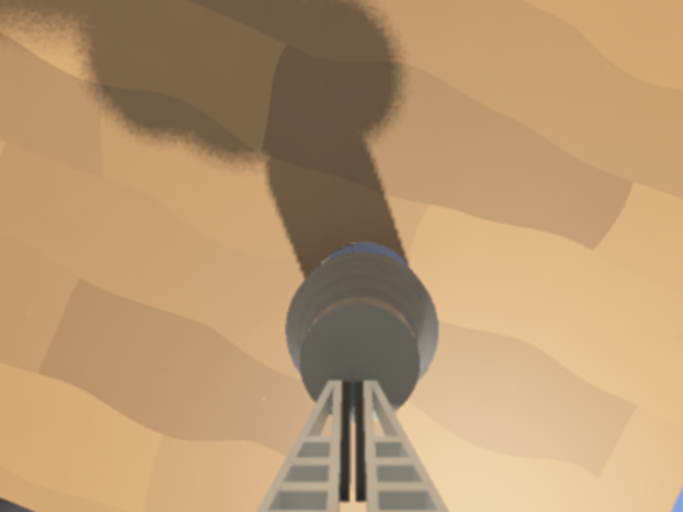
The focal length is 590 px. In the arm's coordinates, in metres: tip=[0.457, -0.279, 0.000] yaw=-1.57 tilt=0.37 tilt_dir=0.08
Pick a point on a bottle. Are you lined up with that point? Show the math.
Bottle: at (362, 325)
Going straight down, the gripper lands at: (352, 386)
Offset right in the image ≈ 0.002 m
Offset up in the image ≈ 0.015 m
Image right, in the arm's axes = (cos(yaw), sin(yaw)) = (cos(-1.57), sin(-1.57)) = (0.001, -1.000)
Image up, in the arm's axes = (-sin(yaw), cos(yaw)) = (1.000, 0.001)
Move = offset right × image right + offset up × image up = 0.002 × (0.001, -1.000) + 0.015 × (1.000, 0.001) = (0.015, -0.002) m
New position = tip + move = (0.457, -0.279) + (0.015, -0.002) = (0.472, -0.281) m
Length of the move = √(0.015² + (-0.002)²) = 0.015 m
Lined up (within 0.02 m)? 0.015 < 0.02, so yes
